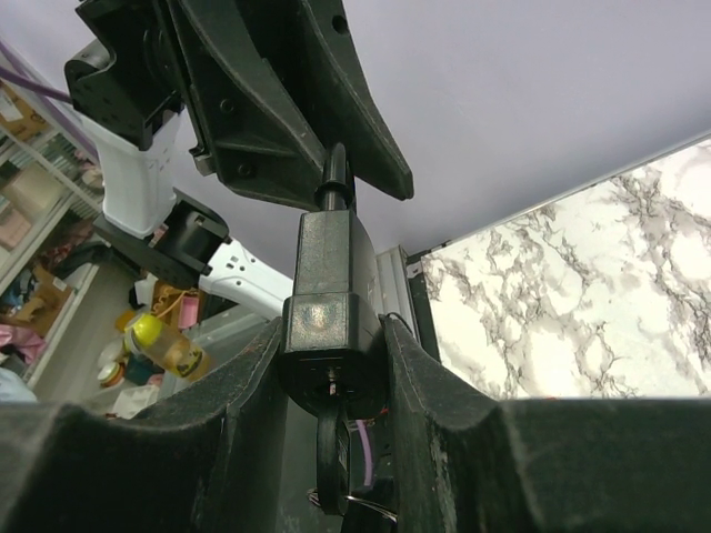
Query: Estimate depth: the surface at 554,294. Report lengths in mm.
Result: The depth is 612 mm.
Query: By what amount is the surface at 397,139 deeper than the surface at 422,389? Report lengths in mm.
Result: Around 604 mm deeper.
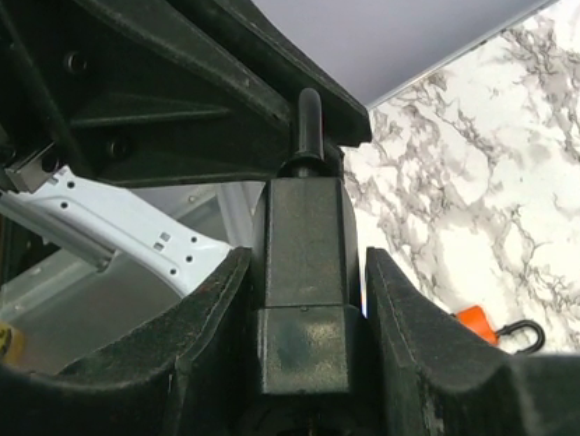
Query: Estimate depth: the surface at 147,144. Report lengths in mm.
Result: The depth is 176 mm.
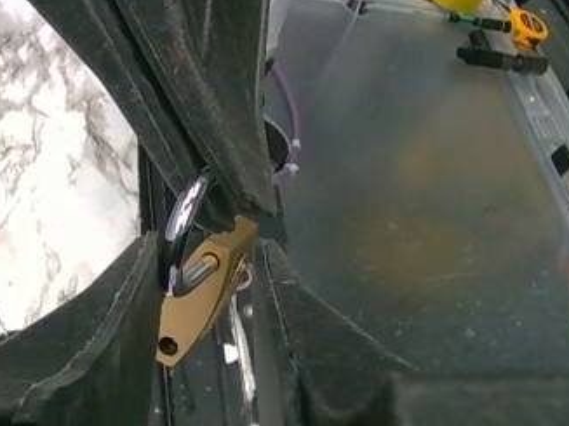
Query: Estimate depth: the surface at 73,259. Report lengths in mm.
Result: The depth is 562 mm.
